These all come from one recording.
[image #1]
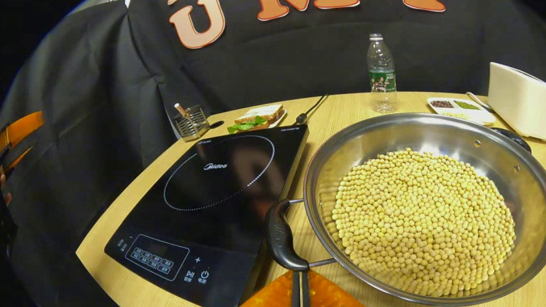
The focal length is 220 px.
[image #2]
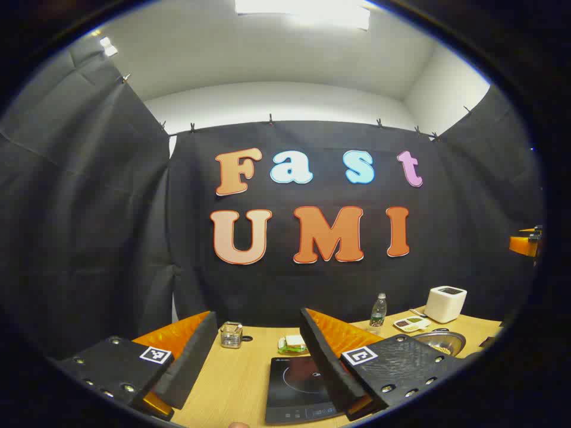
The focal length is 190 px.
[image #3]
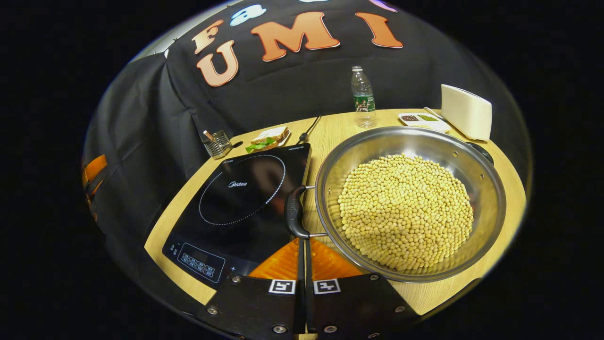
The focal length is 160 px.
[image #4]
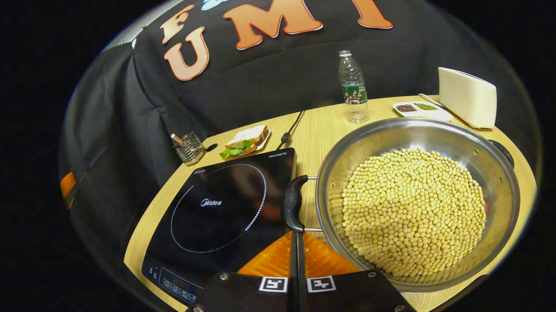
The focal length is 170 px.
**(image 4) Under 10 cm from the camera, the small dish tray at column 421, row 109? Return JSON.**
{"answer": false}

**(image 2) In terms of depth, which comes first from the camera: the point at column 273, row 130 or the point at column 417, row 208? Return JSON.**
{"answer": "point at column 417, row 208"}

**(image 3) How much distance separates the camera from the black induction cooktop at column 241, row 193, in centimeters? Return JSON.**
{"answer_cm": 24.2}

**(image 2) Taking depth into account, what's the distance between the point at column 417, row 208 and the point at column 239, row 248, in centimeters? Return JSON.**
{"answer_cm": 115.7}

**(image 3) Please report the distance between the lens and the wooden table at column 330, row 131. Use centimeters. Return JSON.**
{"answer_cm": 48.6}

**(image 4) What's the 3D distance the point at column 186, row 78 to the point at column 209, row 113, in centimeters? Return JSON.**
{"answer_cm": 28.1}

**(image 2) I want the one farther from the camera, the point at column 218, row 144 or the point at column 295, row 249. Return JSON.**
{"answer": "point at column 218, row 144"}

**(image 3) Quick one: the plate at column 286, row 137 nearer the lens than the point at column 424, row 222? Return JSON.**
{"answer": false}

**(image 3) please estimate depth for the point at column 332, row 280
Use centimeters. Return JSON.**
{"answer_cm": 6.5}

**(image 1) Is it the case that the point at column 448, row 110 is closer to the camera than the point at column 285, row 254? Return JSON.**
{"answer": false}

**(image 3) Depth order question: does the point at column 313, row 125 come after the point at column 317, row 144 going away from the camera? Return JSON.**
{"answer": true}

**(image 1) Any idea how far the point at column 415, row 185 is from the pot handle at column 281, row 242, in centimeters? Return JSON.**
{"answer_cm": 18.6}

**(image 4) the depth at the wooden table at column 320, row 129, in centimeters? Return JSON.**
{"answer_cm": 45.5}

